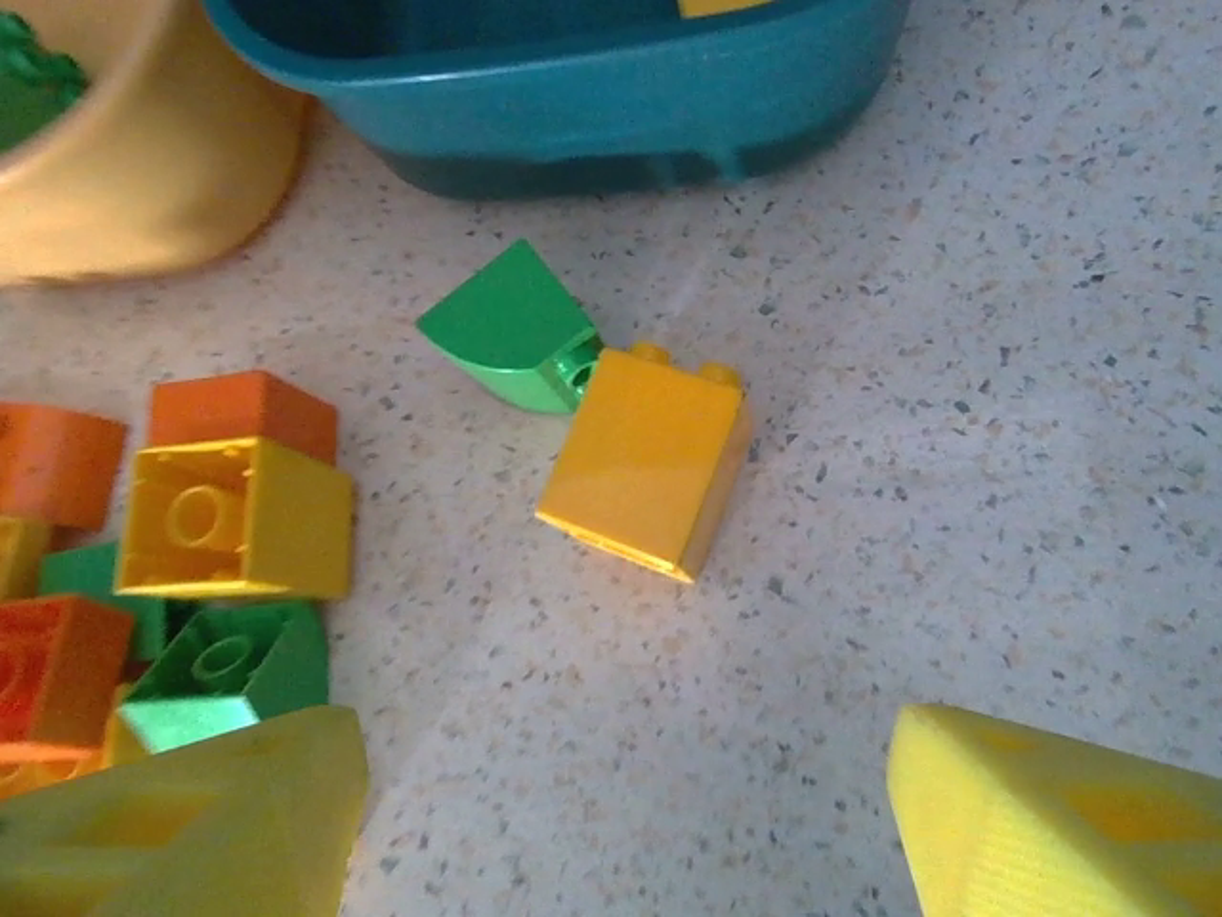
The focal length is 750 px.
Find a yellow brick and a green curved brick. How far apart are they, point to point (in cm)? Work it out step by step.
Yellow brick: pixel (640, 459), depth ≈ 15.0 cm
Green curved brick: pixel (501, 321), depth ≈ 16.4 cm
Offset in the image plane ≈ 4.3 cm
Depth offset = 16.4 - 15.0 = 1.4 cm
Distance = sqrt(offset in the image plane^2 + depth offset^2) = sqrt(4.3^2 + 1.4^2) = 4.5 cm
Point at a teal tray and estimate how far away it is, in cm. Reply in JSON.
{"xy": [573, 96], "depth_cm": 14.8}
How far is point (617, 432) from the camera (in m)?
0.152
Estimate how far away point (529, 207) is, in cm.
20.7
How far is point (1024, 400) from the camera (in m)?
0.167
